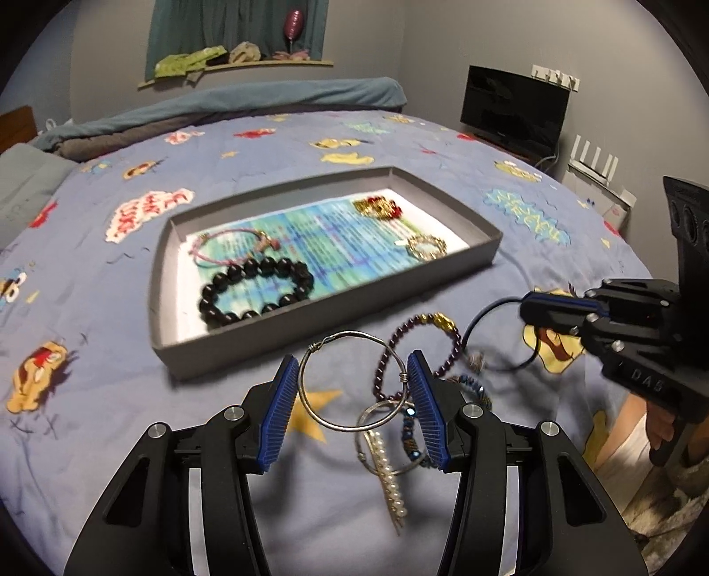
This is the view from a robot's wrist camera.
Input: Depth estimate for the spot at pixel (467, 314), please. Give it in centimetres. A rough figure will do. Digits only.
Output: 20
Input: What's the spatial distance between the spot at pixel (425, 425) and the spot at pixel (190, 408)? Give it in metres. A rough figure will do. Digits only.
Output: 0.14
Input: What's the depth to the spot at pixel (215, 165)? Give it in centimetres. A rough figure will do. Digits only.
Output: 45
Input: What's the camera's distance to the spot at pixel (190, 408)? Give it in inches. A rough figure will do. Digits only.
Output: 5
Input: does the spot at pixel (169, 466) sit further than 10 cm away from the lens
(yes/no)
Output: no
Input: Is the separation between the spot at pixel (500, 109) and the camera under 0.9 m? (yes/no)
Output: no
